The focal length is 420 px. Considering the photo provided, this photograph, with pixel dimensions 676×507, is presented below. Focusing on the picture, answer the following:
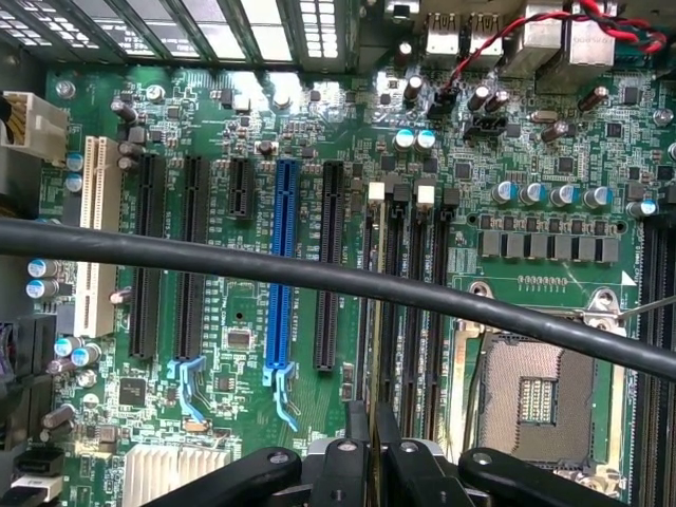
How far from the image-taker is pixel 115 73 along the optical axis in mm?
191

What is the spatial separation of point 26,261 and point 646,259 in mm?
280

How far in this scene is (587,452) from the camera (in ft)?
0.601

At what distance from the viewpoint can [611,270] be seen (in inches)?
7.29

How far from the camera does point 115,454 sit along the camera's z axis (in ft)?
0.620

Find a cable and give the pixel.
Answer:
(317,277)

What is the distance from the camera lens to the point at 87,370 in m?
0.188

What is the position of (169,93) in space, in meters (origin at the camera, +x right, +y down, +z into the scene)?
(-0.077, -0.076, 0.191)

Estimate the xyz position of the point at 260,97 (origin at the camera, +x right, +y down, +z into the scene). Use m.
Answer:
(-0.035, -0.074, 0.190)

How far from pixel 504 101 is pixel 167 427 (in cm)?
20.8

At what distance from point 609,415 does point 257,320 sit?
0.164m

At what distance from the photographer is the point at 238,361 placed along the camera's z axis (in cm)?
18.9

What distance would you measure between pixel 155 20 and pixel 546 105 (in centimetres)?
17.0

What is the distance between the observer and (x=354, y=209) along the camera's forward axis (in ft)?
0.616

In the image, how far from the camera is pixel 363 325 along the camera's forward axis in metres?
0.187
